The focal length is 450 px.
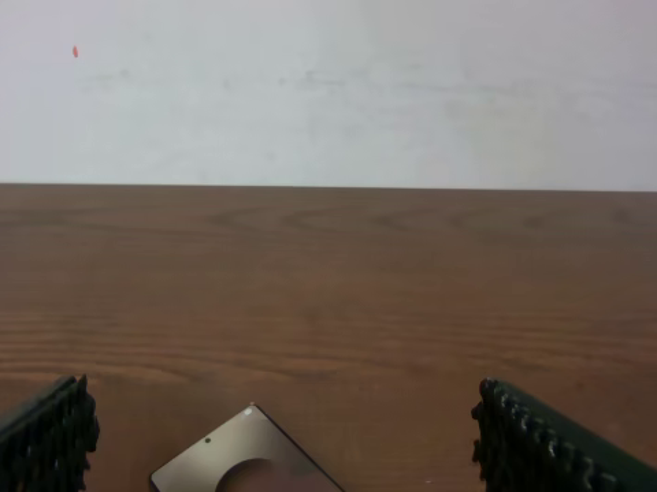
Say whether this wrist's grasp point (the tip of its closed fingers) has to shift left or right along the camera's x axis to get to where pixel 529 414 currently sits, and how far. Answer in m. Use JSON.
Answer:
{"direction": "right", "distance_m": 0.042}

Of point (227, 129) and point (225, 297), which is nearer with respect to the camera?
point (225, 297)

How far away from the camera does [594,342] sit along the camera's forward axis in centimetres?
39.2

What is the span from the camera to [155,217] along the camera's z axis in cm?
50.9

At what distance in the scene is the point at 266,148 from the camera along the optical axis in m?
0.594

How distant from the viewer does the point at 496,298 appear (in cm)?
43.5

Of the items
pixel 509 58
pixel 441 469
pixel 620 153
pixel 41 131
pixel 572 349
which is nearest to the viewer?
pixel 441 469

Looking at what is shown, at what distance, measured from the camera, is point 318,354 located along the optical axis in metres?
0.344

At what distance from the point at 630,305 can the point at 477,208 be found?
0.729 feet

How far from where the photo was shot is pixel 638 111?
66.8 centimetres

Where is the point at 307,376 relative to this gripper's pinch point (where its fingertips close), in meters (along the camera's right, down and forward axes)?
(-0.008, 0.061, 0.228)

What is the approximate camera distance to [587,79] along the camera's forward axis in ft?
2.067

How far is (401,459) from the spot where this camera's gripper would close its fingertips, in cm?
20.9

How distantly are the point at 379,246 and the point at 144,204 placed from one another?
29.1 cm

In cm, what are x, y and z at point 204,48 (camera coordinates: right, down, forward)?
(-14.9, -23.7, 52.2)

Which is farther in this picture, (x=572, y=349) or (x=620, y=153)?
(x=620, y=153)

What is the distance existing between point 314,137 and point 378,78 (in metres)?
0.111

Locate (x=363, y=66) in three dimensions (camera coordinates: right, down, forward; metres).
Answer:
(0.043, -0.228, 0.567)

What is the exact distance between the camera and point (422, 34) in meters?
0.561

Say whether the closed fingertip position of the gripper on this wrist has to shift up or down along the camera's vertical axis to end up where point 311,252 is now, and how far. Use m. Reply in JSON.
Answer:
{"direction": "up", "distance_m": 0.027}

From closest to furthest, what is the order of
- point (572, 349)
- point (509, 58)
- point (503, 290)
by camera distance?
point (572, 349), point (503, 290), point (509, 58)

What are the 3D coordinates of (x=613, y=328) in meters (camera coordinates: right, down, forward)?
(0.252, 0.074, 0.411)

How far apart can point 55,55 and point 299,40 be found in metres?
0.288

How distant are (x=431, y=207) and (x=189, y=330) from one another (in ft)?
1.244

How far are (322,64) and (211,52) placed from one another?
0.448ft

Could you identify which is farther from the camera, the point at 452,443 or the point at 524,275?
the point at 524,275

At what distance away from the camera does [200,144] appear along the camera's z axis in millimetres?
576
